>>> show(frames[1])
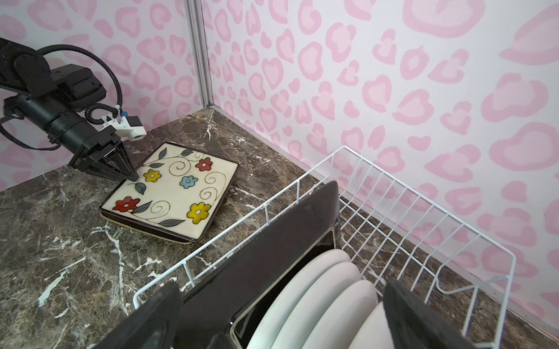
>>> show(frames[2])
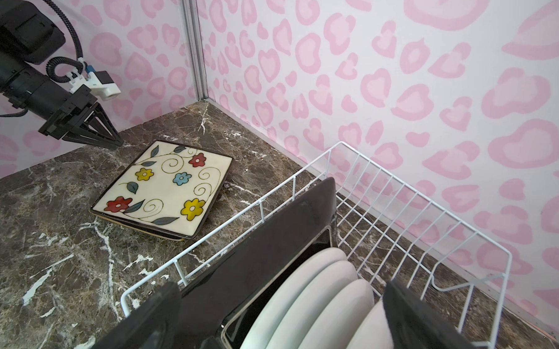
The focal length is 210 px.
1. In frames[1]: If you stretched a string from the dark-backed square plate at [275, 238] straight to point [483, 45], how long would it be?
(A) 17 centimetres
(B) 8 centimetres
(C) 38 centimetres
C
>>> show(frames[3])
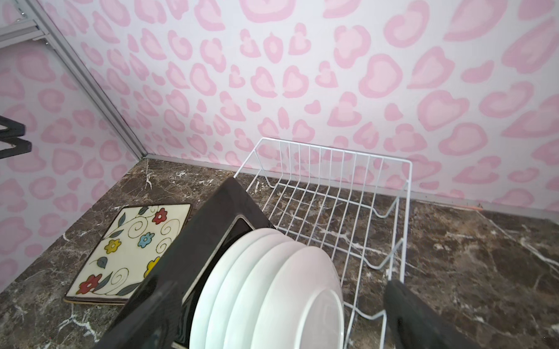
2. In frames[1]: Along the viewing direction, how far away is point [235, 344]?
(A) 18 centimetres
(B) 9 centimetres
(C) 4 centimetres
A
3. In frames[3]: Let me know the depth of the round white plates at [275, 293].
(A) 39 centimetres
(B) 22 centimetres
B
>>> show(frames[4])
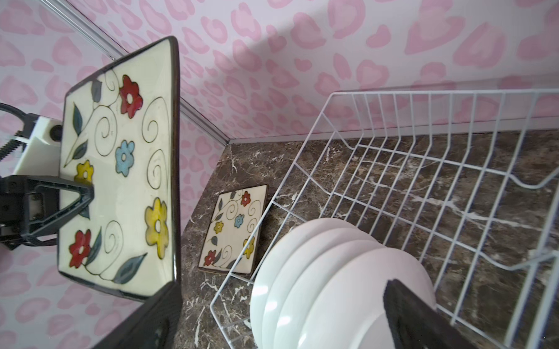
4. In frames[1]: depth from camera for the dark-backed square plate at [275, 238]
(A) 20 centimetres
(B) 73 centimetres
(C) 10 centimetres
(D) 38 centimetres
A
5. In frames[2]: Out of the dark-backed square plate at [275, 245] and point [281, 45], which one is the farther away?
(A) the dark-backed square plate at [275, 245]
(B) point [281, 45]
B
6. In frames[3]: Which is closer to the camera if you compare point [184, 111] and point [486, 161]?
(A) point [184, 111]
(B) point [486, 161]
B
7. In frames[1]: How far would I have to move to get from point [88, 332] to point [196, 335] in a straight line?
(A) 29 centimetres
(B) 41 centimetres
A
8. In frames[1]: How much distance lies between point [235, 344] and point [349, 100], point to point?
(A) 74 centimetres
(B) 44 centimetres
B
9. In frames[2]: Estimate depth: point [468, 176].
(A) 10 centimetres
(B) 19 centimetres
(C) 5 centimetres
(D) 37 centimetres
D
